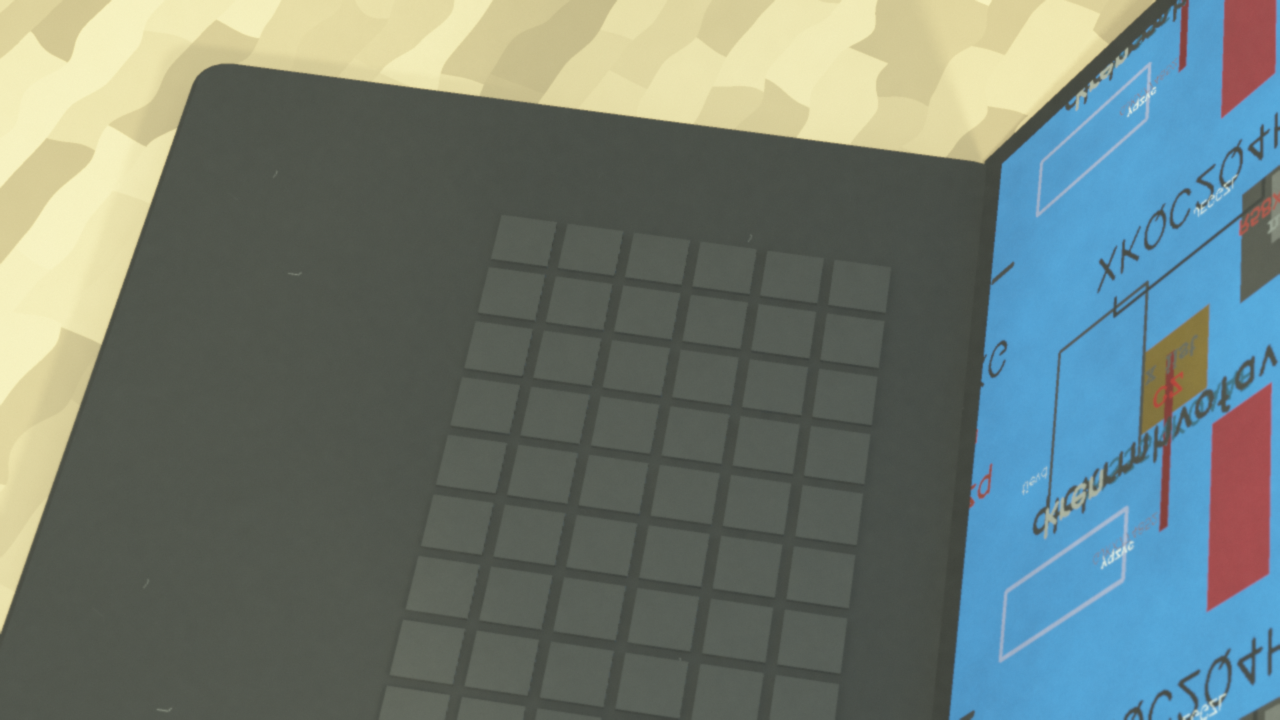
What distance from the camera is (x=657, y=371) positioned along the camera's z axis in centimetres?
67.7

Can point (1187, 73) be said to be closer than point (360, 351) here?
Yes

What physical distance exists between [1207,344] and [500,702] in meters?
0.193

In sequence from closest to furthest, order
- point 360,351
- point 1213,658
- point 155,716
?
point 1213,658
point 155,716
point 360,351

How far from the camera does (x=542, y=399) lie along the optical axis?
67.1 centimetres

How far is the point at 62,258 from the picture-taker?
2.334 feet

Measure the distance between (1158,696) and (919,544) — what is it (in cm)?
12.8

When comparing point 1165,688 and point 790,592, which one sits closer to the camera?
point 1165,688

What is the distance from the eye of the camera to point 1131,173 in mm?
634

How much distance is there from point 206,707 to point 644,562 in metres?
0.116

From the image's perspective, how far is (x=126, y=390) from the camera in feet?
2.201

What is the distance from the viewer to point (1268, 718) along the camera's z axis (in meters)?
0.488

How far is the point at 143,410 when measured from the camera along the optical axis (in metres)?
0.667

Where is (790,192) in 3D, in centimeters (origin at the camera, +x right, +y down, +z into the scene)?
(4.3, -4.8, 71.5)

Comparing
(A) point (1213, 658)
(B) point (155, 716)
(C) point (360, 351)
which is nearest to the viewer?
(A) point (1213, 658)

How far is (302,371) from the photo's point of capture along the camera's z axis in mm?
676

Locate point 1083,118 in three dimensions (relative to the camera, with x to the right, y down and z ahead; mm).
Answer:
(120, -65, 673)

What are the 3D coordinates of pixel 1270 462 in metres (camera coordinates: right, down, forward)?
(0.132, 0.021, 0.523)

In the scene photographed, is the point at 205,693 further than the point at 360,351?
No

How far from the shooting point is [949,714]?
0.611 metres

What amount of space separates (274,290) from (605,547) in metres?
0.124

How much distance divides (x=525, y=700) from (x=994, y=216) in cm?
19.8

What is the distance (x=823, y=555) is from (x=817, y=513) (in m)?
0.013
